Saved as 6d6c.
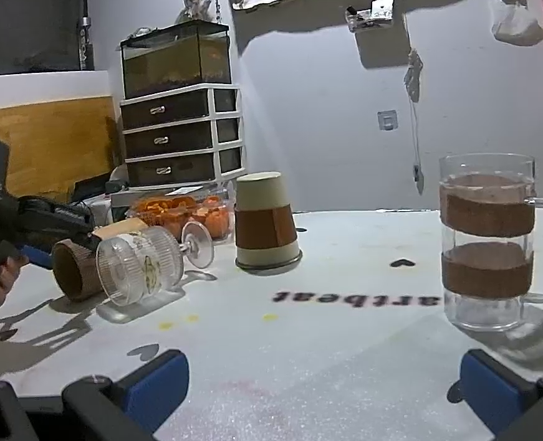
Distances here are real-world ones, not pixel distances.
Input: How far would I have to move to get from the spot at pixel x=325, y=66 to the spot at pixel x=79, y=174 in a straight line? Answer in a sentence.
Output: I get 0.90 m.
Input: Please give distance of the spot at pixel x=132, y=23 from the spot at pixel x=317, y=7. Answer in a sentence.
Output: It comes to 0.72 m.
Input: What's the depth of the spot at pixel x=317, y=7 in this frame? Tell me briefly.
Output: About 1.28 m from the camera.
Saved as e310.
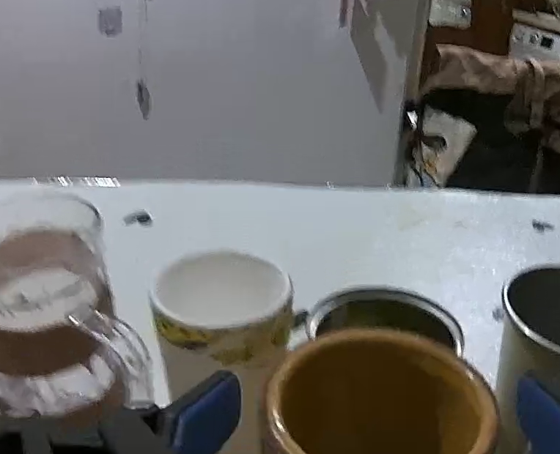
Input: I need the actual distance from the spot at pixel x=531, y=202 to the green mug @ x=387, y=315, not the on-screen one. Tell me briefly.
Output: Close to 0.42 m.
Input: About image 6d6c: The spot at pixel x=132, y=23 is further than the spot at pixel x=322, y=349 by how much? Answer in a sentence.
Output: My estimate is 1.22 m.
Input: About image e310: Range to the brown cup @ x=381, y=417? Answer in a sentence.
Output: The brown cup @ x=381, y=417 sits about 0.19 m away.
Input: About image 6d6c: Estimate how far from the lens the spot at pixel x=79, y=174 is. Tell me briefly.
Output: 1.52 m from the camera.
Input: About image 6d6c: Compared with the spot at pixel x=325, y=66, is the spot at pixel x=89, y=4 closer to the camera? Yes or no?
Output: no
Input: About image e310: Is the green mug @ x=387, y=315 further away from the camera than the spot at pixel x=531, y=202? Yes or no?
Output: no
